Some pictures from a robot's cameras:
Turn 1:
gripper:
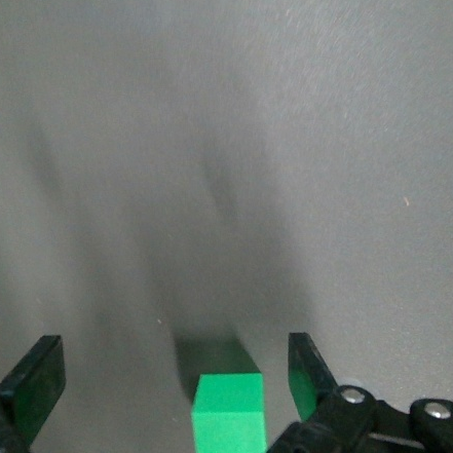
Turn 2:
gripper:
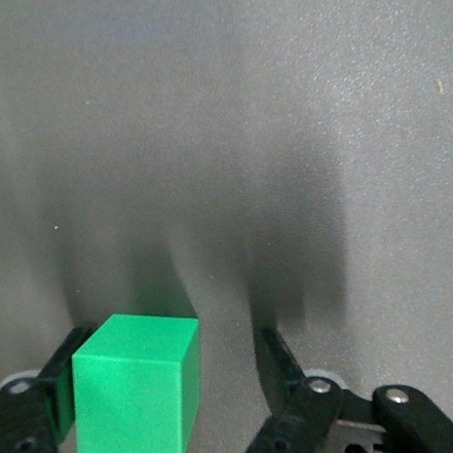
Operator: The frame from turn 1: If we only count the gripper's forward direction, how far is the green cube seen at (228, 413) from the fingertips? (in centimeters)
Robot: 2.6 centimetres
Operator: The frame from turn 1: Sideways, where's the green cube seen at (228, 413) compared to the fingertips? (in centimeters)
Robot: right by 2.3 centimetres
